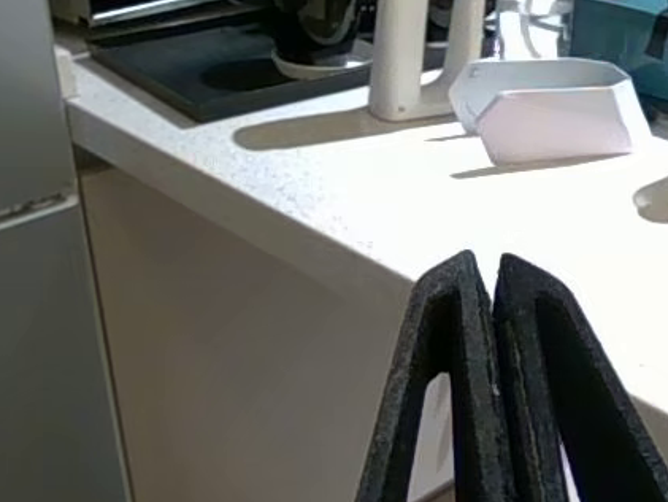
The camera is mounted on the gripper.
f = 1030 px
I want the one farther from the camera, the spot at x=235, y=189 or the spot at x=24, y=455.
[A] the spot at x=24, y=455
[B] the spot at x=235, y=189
A
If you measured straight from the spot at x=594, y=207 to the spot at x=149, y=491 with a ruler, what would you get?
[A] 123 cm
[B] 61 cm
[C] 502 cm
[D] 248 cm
B
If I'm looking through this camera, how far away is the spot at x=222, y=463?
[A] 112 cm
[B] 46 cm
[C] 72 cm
A
